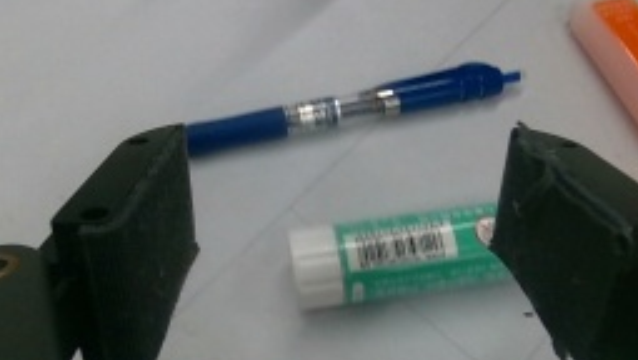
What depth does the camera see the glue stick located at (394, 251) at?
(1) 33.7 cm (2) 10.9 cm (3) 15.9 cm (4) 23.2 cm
3
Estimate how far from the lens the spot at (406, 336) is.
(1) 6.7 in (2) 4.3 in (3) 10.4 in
1
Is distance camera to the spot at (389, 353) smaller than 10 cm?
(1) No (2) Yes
1
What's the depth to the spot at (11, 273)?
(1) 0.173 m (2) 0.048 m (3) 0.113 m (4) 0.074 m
4
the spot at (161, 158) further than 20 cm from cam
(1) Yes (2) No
2
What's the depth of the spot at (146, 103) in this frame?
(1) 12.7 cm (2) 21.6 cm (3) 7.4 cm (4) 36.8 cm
2
